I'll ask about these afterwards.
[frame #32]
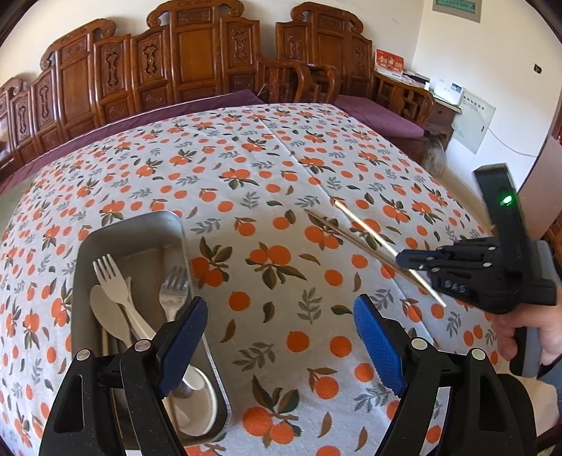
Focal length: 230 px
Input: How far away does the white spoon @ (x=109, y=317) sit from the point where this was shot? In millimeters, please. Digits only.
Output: 157
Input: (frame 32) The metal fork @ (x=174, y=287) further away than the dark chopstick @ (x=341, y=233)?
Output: No
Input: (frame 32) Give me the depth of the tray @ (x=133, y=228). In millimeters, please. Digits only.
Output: 206
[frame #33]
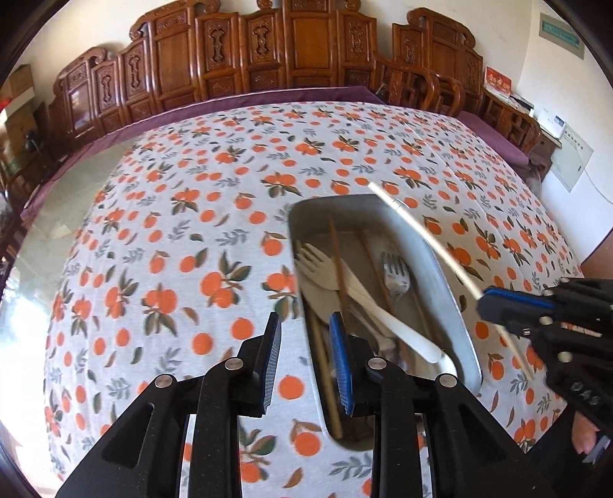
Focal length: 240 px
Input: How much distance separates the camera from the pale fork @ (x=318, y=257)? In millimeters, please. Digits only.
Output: 202
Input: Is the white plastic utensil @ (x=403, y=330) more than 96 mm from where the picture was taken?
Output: Yes
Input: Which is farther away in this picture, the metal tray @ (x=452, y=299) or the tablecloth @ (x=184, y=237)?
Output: tablecloth
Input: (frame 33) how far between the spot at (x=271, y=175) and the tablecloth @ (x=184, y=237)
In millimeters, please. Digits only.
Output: 151
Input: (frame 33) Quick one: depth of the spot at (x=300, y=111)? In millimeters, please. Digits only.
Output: 478
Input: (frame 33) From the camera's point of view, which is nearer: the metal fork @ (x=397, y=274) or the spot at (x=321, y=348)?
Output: spot at (x=321, y=348)
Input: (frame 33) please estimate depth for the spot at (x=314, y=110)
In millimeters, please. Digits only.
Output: 485
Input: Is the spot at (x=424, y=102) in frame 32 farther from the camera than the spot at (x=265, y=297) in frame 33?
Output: Yes
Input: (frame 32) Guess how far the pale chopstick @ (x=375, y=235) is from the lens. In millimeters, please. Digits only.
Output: 280
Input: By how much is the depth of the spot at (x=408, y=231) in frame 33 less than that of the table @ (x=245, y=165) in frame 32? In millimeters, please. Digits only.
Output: 148
